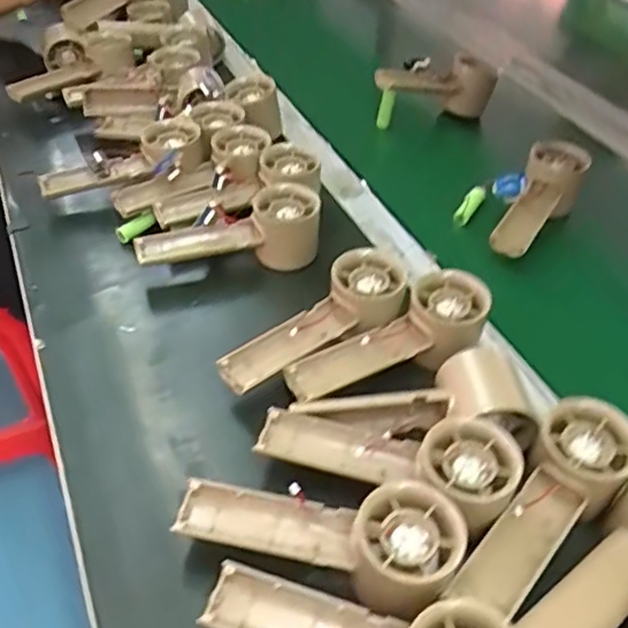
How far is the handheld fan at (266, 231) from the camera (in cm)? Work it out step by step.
Opposite edges: (133, 241), (318, 240)
True size ≈ 16.1 cm
Apparent size = √((318 − 133)² + (241 − 240)²) = 185 px
Focal length ≈ 660 px
Depth = focal length × true size / apparent size = 660 × 16.1 / 185 = 57.4 cm
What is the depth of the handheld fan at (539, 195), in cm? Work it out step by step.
Opposite edges: (567, 141), (512, 258)
True size ≈ 12.1 cm
Apparent size = √((567 − 512)² + (258 − 141)²) = 129 px
Depth = focal length × true size / apparent size = 660 × 12.1 / 129 = 61.9 cm
